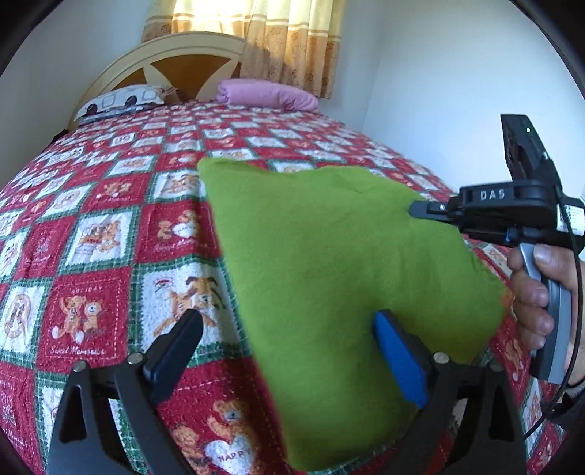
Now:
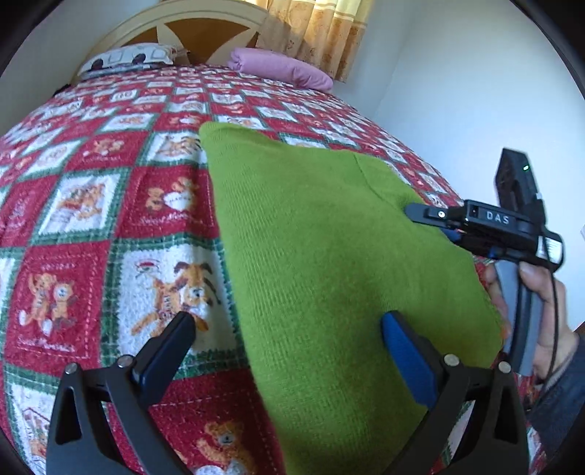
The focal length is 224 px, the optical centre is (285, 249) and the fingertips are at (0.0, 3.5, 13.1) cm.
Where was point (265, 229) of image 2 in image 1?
[261, 247]
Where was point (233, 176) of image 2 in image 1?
[230, 205]
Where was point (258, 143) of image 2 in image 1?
[249, 173]
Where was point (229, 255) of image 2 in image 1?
[231, 269]
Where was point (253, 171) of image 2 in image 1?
[247, 199]
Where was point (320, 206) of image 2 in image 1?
[311, 222]
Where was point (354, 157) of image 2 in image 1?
[341, 171]
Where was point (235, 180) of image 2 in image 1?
[232, 208]
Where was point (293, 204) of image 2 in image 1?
[285, 223]
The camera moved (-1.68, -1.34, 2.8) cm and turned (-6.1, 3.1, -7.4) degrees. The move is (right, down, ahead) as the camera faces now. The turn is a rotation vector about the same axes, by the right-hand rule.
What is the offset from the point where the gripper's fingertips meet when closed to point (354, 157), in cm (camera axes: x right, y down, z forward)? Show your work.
Same point in image 1: (341, 171)
Lens distortion: too large to triangulate
Depth by eye ≈ 24.2 cm
Right of the camera ≈ 8.2 cm
Down from the camera ≈ -10.9 cm
From the fingertips = (right, down, depth) - fingertips = (8.2, -10.9, 24.2) - (0.0, 3.5, 13.1) = (8.2, -14.4, 11.1) cm
Between the fingers? no
